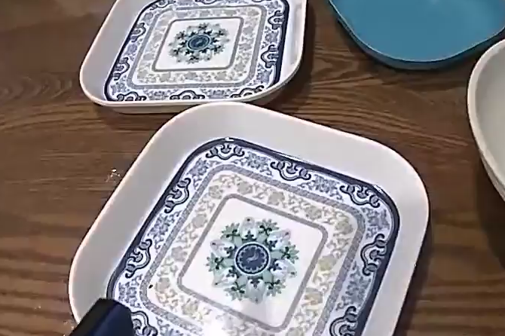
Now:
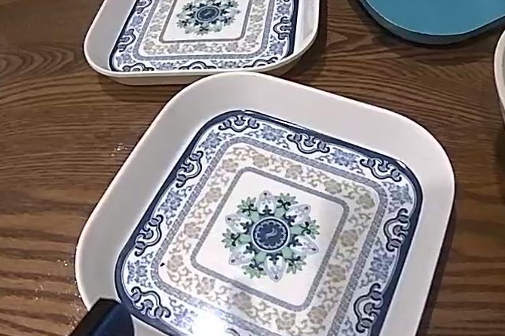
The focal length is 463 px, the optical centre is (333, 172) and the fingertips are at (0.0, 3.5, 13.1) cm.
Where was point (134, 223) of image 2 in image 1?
[125, 247]
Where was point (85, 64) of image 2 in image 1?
[81, 92]
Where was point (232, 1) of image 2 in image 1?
[222, 29]
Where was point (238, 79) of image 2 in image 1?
[223, 109]
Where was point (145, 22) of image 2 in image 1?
[139, 51]
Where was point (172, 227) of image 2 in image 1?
[161, 250]
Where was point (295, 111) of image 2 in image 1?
[278, 140]
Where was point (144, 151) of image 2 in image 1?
[134, 178]
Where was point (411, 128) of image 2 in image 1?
[388, 155]
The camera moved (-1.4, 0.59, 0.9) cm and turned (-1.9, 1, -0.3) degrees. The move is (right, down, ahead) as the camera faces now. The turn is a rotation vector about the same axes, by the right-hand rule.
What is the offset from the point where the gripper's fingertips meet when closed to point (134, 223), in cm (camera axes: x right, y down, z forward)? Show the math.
Same point in image 1: (125, 247)
Lens distortion: too large to triangulate
Depth by eye ~ 20.2 cm
Right of the camera ~ -9.3 cm
Down from the camera ~ 2.4 cm
Offset = (right, down, depth) - fingertips = (-9.3, 2.4, 20.2) - (0.0, 3.5, 13.1) = (-9.3, -1.1, 7.1) cm
Would closing now pinch that exact spot? no
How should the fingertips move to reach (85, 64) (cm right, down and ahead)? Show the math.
Same point in image 1: (81, 92)
Lens distortion: large, but it mostly cancels out here
Corrected for the turn = (81, 92) rotated by (1.9, -1, 0.3) degrees = (69, 74)
Disparity in x = 69 - 85 = -16 px
Pixels from centre = 69 - 333 = -264 px
Depth = (focal length * move right - pixels from centre * move ahead) / disparity = (463 * (-1.4) - (-264) * 0.9) / (-16) = (-648.2 - (-237.6)) / (-16) = -410.6 / (-16) = 25.7 cm
Right of the camera ~ -15.7 cm
Down from the camera ~ -6.8 cm
Offset = (right, down, depth) - fingertips = (-15.7, -6.8, 25.7) - (0.0, 3.5, 13.1) = (-15.7, -10.3, 12.6) cm
Would closing now pinch that exact spot? no
